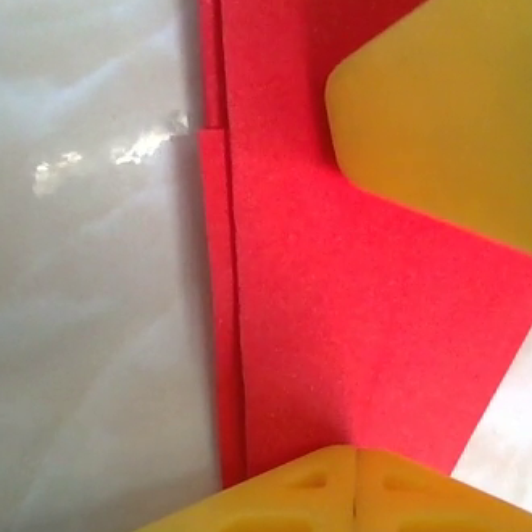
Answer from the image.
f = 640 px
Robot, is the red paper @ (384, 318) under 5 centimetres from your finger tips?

yes

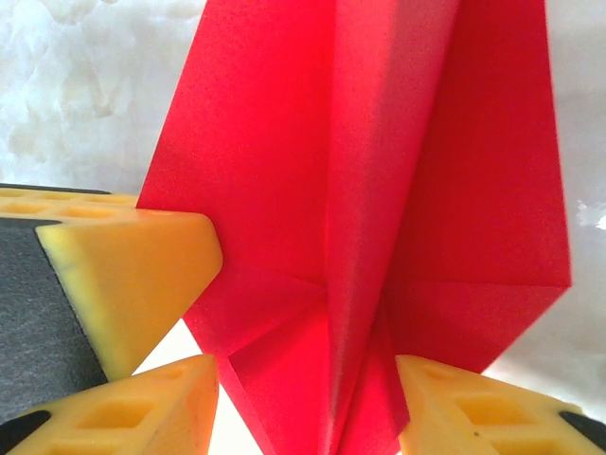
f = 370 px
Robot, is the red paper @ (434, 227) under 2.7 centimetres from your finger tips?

no

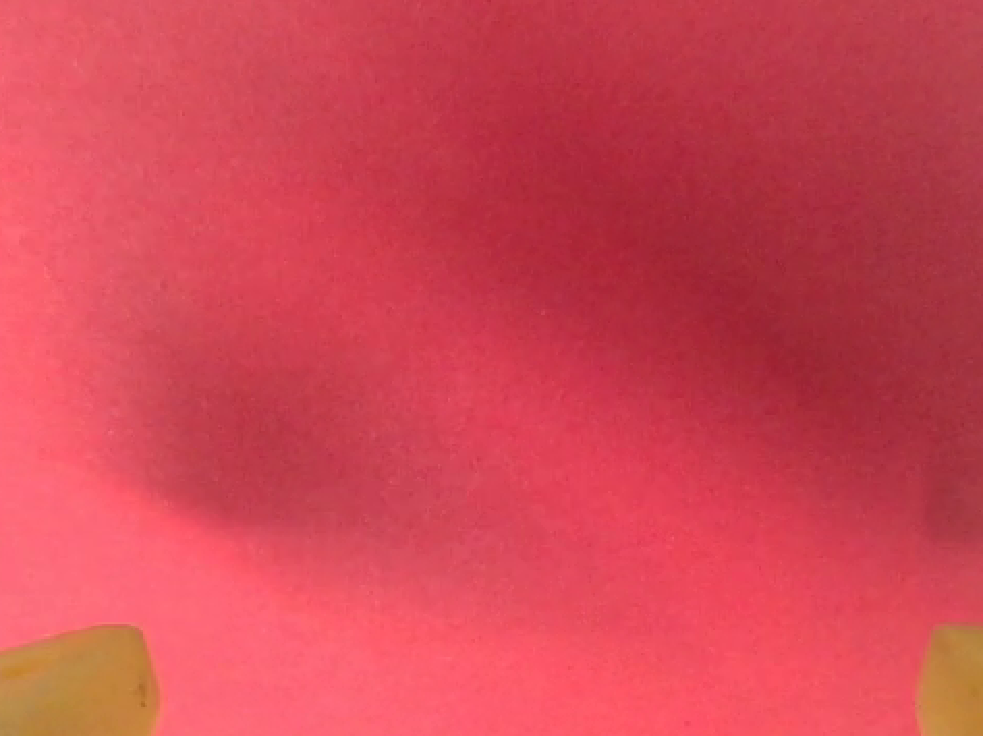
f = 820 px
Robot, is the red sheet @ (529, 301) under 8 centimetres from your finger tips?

yes

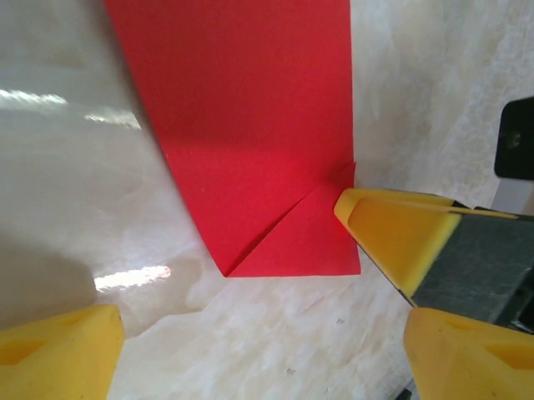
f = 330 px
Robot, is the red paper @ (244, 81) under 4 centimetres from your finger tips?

no

